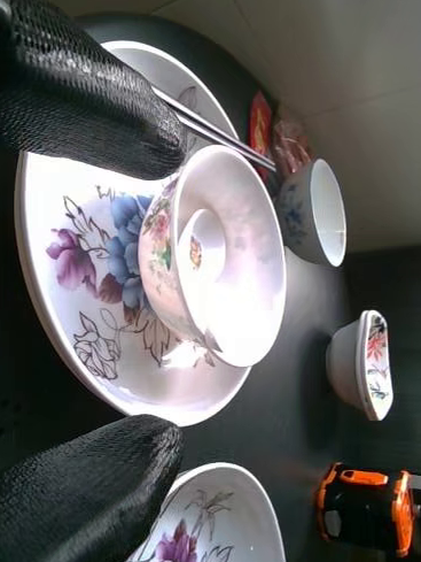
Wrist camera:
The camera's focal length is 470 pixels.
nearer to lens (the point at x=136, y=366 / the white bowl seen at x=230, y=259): point at x=136, y=366
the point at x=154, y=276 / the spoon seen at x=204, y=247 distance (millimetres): 84
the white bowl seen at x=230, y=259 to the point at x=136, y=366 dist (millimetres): 107
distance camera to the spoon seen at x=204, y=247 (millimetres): 325
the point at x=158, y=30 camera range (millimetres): 339
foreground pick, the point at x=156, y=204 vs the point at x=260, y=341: point at x=156, y=204
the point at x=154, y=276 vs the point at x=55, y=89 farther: point at x=154, y=276
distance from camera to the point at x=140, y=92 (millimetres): 76
